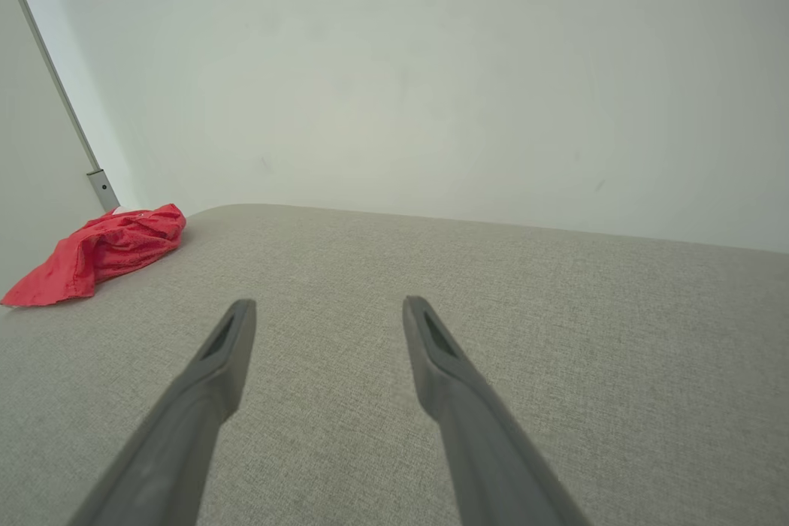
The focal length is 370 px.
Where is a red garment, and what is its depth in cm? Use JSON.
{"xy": [101, 252], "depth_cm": 40.5}
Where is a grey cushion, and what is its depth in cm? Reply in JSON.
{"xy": [500, 300], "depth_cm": 26.2}
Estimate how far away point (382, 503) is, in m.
0.17
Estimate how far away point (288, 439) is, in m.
0.20
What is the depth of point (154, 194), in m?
1.04
